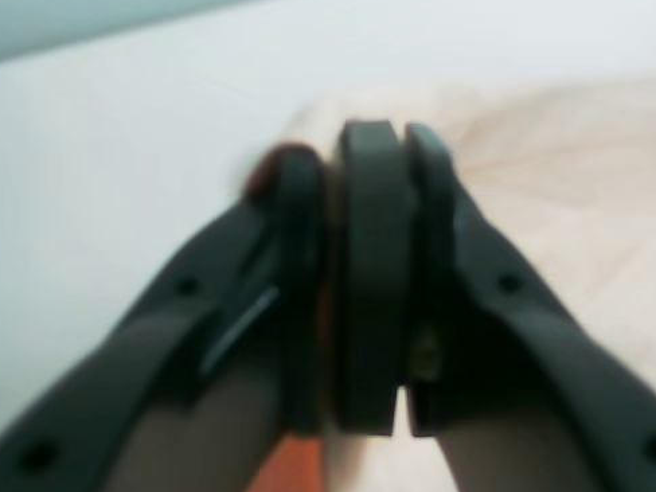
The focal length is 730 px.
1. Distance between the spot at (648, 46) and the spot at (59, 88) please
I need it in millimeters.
Looks like 439 mm.
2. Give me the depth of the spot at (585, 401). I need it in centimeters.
7 cm from the camera.
